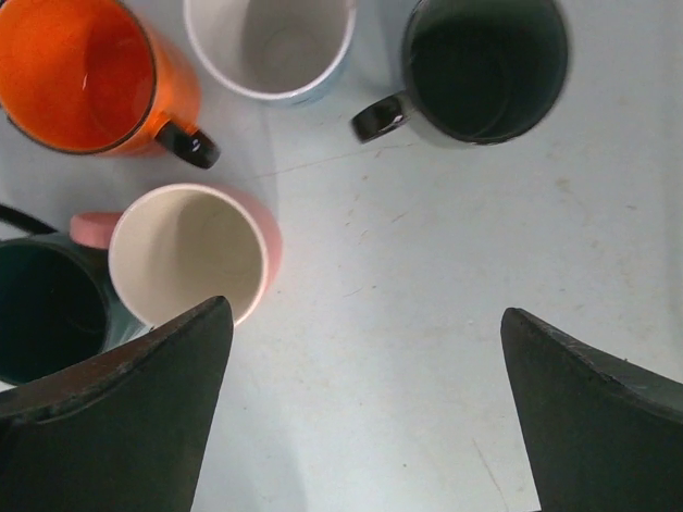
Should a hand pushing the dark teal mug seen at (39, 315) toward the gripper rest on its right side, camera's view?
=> no
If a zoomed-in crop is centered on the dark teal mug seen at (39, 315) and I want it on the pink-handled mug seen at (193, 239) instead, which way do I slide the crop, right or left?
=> right
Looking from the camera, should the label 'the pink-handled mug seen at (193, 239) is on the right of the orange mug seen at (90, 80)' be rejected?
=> no
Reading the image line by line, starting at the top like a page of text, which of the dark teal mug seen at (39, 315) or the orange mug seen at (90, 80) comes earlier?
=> the orange mug
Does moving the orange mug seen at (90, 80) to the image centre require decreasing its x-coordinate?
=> no
